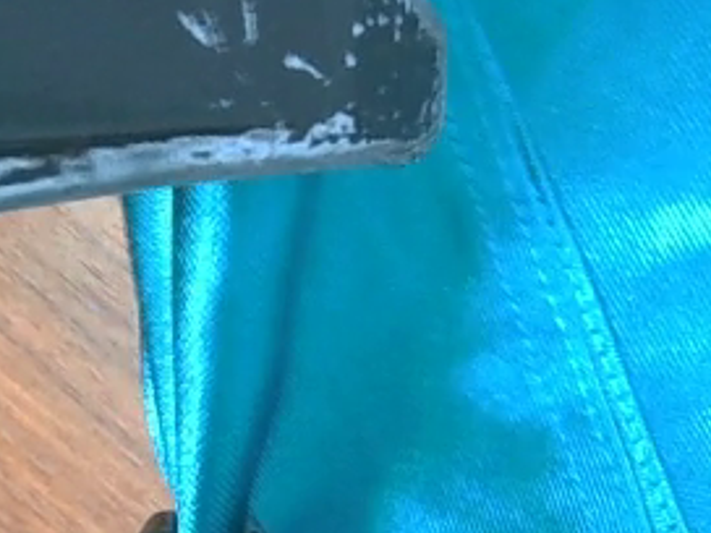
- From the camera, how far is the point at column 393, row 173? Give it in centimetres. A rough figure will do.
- 14 centimetres
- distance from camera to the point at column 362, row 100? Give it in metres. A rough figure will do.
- 0.10 metres
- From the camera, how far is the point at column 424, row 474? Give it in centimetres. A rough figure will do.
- 14 centimetres
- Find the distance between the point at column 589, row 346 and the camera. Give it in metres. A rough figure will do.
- 0.14 metres
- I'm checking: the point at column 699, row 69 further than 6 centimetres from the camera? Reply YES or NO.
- YES
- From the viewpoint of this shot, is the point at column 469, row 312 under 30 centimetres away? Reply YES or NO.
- YES
